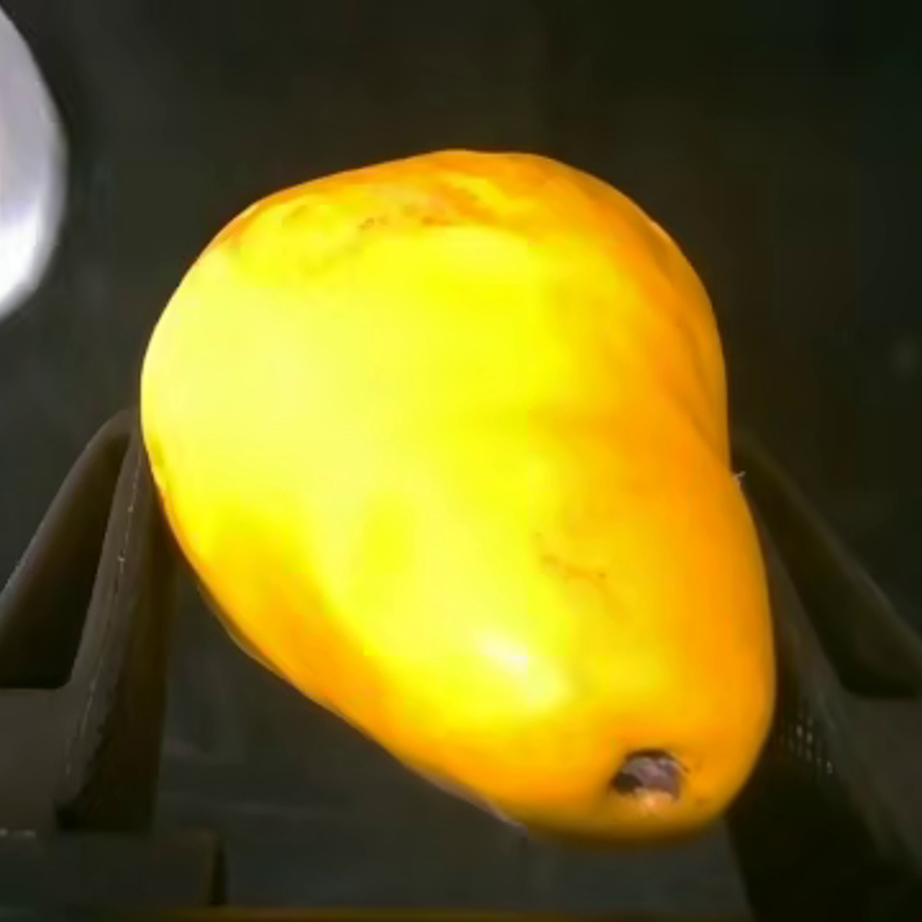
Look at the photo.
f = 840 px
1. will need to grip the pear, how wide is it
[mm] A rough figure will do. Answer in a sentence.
It's about 56 mm across.
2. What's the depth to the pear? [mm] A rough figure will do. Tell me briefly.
71 mm or so.
